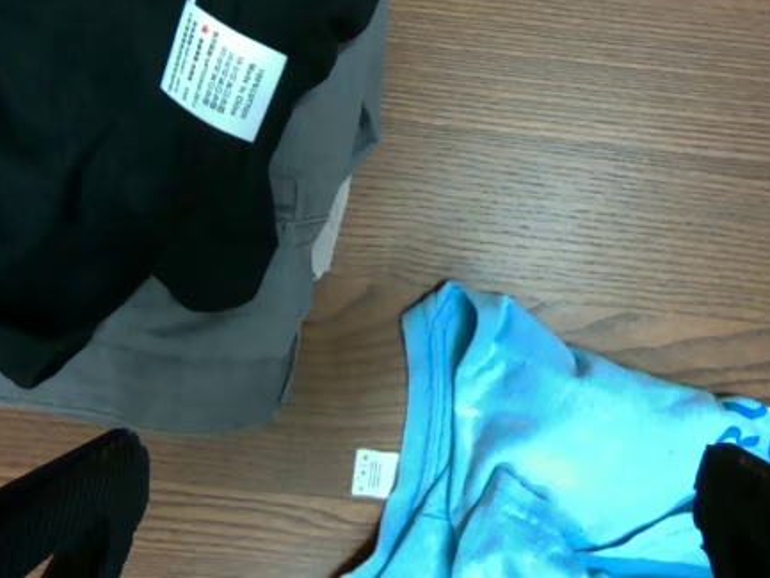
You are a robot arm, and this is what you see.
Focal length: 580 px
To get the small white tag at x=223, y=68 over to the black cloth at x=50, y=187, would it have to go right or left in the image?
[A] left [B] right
A
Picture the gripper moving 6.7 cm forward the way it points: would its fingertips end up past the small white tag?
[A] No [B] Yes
A
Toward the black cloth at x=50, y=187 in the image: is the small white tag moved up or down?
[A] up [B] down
B
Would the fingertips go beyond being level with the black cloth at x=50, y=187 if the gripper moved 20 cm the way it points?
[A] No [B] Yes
B
